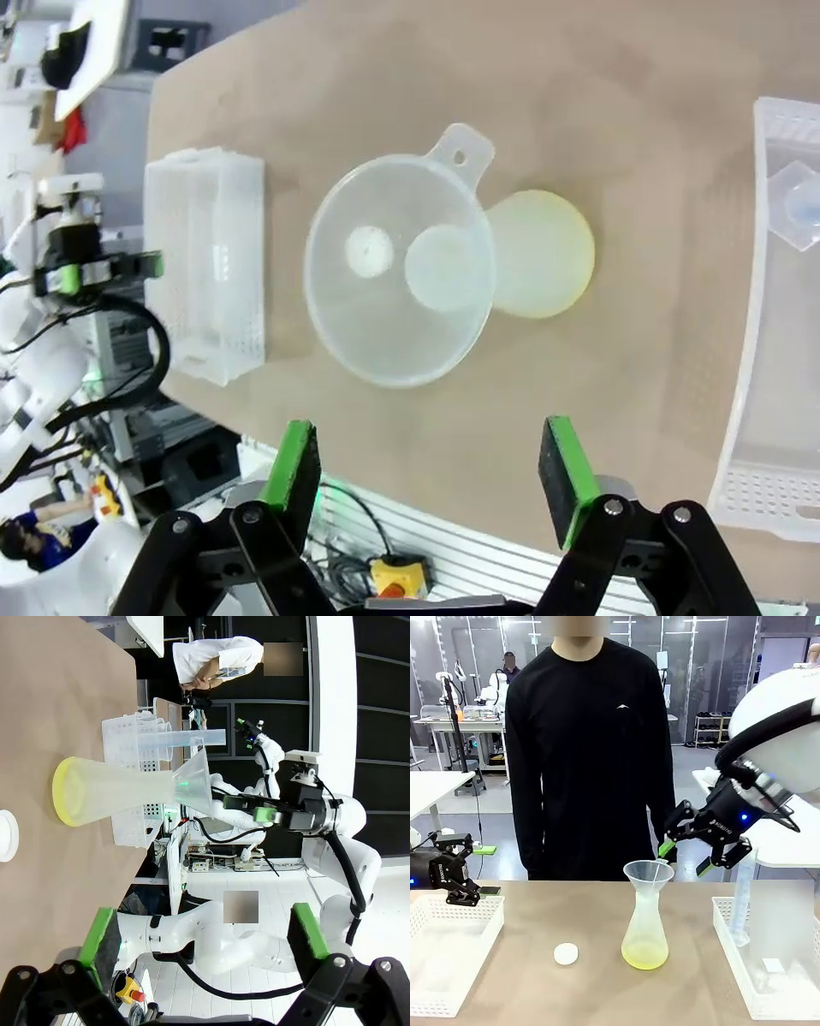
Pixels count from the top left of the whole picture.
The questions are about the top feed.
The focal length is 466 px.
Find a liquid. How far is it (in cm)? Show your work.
Location: (552, 256)
Edges: (537, 191), (547, 317)
Span in the image = sqrt((547 - 537)^2 + (317 - 191)^2) = 126 px
Physical span ≈ 10.4 cm
Depth = focal length * physical span / span in the image = 466 * 10.4 / 126 = 38.5 cm
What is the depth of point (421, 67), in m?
0.408
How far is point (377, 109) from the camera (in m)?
0.443
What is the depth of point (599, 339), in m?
0.363
